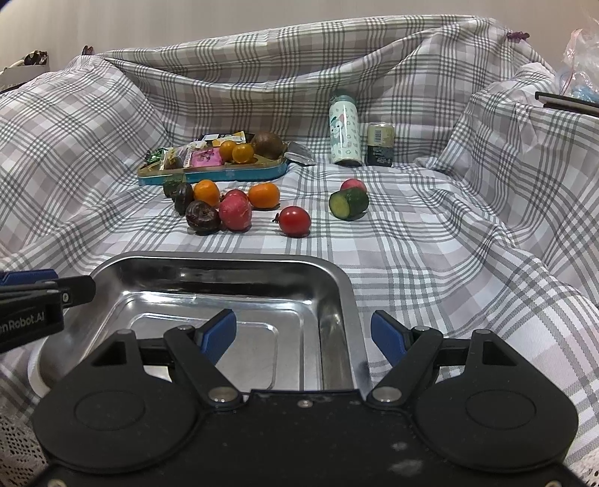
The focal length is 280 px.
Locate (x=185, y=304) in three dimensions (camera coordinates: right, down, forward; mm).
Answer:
(-116, 55, 246)

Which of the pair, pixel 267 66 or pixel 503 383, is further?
pixel 267 66

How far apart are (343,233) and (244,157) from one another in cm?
24.5

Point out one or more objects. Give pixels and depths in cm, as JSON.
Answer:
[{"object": "red tomato", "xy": [295, 221], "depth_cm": 30.9}, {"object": "cut cucumber", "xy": [348, 203], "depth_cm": 33.7}]

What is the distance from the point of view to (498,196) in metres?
0.37

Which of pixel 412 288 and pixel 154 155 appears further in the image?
pixel 154 155

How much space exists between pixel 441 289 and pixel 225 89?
1.943 feet

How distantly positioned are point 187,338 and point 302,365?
0.449 ft

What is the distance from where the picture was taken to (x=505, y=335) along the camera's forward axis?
5.22 inches

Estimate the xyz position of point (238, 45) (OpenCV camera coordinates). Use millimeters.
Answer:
(-156, -455, 500)

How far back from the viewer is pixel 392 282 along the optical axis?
0.25m

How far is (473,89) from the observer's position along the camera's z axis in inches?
18.82

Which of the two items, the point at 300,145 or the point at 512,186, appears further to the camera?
the point at 300,145

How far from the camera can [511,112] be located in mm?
300

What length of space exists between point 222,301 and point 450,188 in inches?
16.37

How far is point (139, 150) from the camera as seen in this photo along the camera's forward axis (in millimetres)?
545

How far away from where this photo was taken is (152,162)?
49.9 centimetres

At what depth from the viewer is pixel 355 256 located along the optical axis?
0.28m
